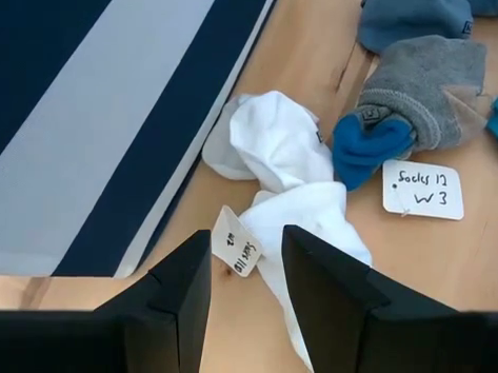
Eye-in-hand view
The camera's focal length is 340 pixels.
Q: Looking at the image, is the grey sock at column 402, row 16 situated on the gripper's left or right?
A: Should be right.
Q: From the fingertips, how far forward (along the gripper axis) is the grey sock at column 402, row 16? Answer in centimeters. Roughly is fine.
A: Roughly 19 cm.
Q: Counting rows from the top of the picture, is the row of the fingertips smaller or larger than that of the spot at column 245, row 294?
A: The row number is smaller for the fingertips.
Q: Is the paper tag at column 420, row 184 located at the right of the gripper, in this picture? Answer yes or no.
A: Yes
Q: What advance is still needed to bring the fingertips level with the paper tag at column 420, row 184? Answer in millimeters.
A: Around 115 mm forward.
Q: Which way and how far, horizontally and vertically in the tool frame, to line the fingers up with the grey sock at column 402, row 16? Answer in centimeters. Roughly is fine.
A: You'd move 13 cm right and 9 cm up.
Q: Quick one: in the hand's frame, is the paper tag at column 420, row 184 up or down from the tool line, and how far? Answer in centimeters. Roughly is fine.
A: You'd move 2 cm down.
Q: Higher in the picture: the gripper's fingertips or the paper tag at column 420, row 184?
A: In the picture, the paper tag at column 420, row 184 appears higher than the gripper's fingertips.
